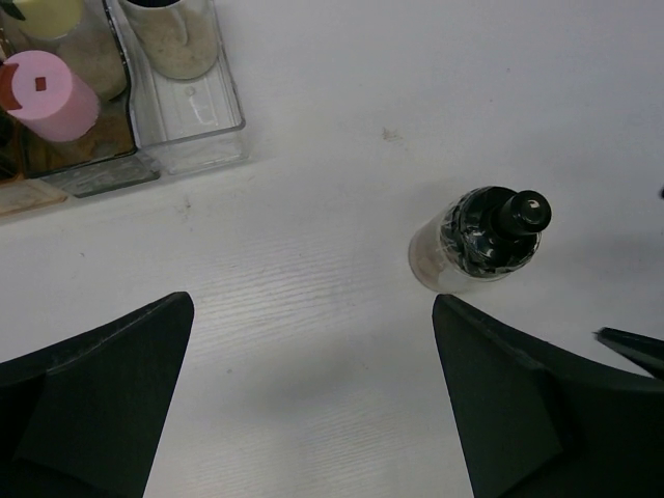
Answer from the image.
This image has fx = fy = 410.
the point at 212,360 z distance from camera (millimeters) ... 331
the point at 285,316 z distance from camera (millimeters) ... 341
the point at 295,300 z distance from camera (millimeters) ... 344
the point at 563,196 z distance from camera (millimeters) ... 376
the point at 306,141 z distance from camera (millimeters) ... 369
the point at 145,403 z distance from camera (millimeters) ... 113
